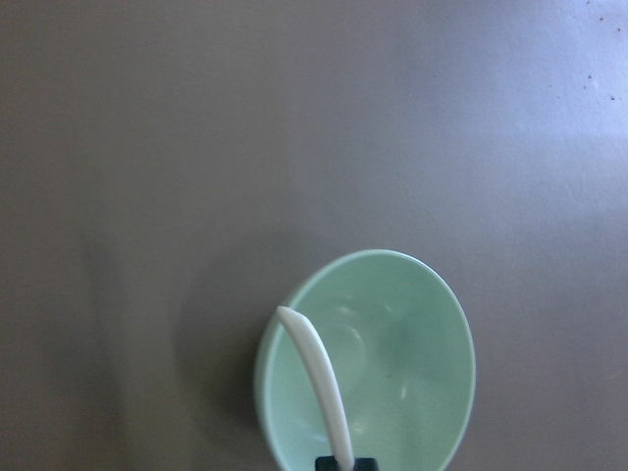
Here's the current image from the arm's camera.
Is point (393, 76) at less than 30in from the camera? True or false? true
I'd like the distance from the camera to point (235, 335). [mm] 259mm
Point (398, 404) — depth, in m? 0.296m
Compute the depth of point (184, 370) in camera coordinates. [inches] 9.6in
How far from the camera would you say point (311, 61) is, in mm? 308mm
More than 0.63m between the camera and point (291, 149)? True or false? false
